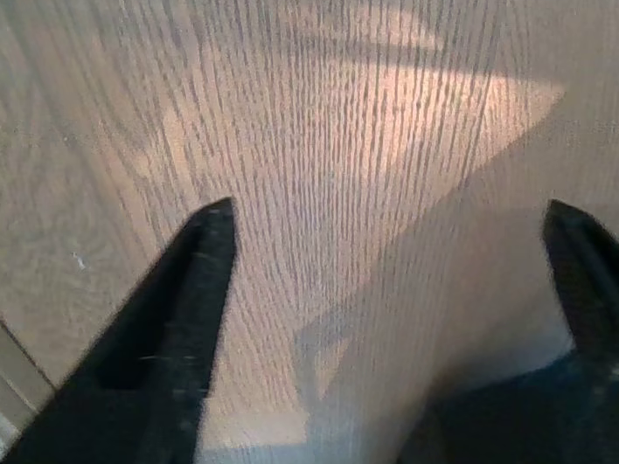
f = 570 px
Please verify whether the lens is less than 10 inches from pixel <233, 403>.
no

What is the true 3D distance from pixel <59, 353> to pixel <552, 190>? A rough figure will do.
~17 inches

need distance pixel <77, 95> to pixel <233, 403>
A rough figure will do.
~15 inches

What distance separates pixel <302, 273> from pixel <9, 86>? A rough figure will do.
~9 inches

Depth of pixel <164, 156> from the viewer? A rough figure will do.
~14 inches

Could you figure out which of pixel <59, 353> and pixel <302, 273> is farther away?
pixel <59, 353>

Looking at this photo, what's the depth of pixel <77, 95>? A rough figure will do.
~13 inches

